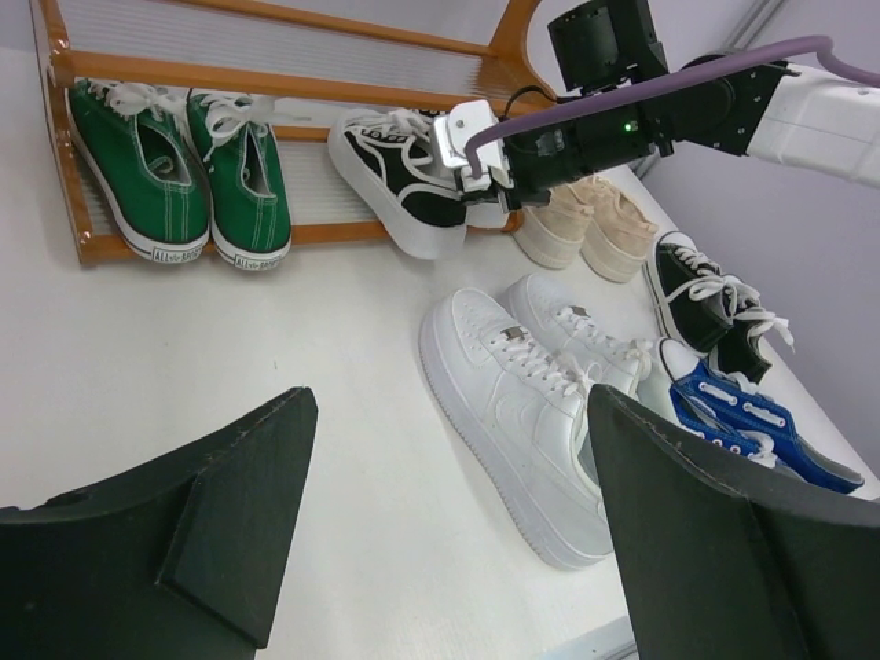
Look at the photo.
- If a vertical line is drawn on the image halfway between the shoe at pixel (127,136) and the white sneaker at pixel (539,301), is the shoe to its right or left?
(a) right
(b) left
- (b)
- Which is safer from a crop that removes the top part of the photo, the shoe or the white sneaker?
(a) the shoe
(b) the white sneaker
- (b)
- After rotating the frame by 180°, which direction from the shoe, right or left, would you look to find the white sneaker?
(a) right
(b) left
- (b)
